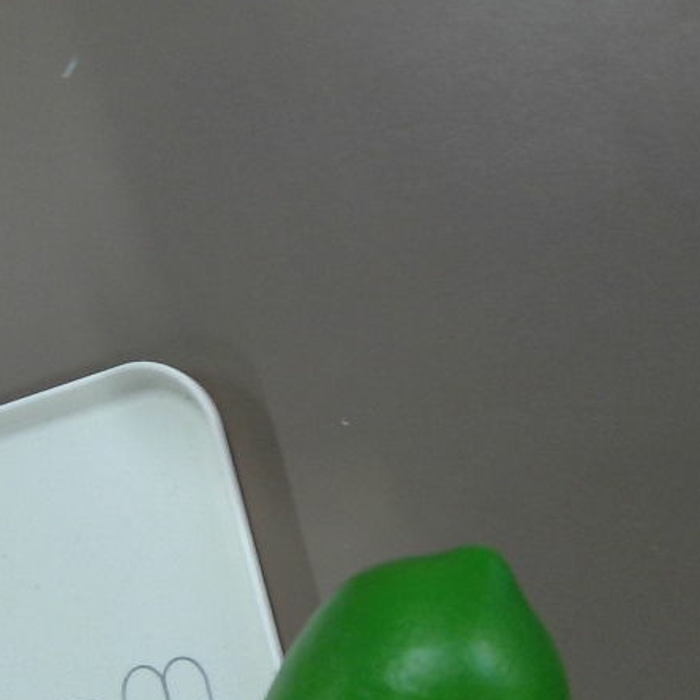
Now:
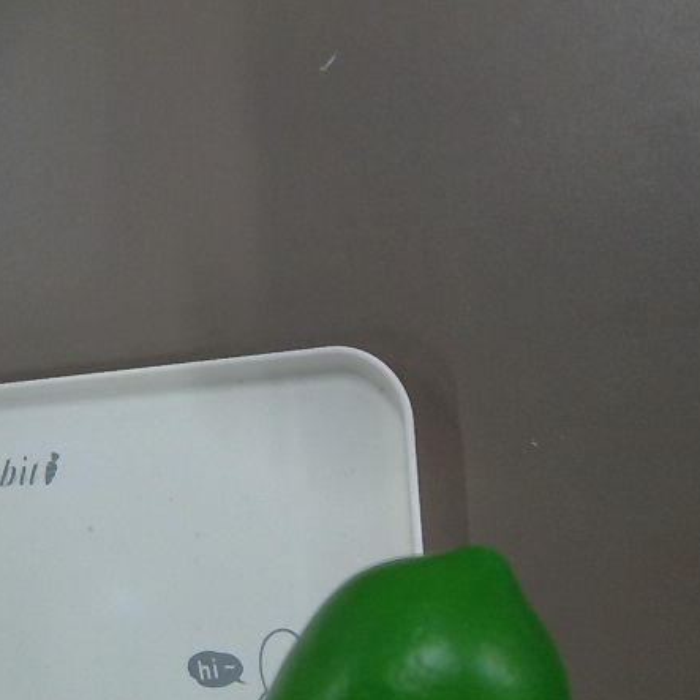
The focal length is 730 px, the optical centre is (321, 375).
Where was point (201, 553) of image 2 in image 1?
[44, 605]
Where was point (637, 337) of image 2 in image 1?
[420, 294]
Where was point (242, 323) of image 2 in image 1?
[39, 356]
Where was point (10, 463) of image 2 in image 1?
out of view
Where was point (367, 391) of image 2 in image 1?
[173, 402]
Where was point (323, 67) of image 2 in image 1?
[67, 73]
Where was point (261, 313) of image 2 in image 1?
[56, 343]
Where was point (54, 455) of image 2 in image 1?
out of view
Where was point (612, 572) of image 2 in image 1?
[441, 539]
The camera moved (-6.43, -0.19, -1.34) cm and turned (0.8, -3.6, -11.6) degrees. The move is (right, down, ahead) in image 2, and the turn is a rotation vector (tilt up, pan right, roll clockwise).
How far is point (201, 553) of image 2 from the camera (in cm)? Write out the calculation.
Same point in image 1: (44, 605)
Lens distortion: small
With the camera's turn undone = (44, 605) rotated by (-0.8, 3.6, 11.6) degrees = (54, 556)
Shift in x = 54 - 201 = -147 px
Pixels from centre = 54 - 321 = -267 px
Depth = (focal length * move right - pixels from centre * move ahead) / shift = (730 * (-6.43) - (-267) * (-1.34)) / (-147) = (-4693.9 - 357.78) / (-147) = -5051.68 / (-147) = 34.4 cm
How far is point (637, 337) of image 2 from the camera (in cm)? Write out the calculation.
Same point in image 1: (420, 294)
Lens distortion: small
With the camera's turn undone = (420, 294) rotated by (-0.8, 3.6, 11.6) degrees = (480, 330)
Shift in x = 480 - 637 = -157 px
Pixels from centre = 480 - 321 = 159 px
Depth = (focal length * move right - pixels from centre * move ahead) / shift = (730 * (-6.43) - 159 * (-1.34)) / (-157) = (-4693.9 - (-213.06)) / (-157) = -4480.84 / (-157) = 28.5 cm
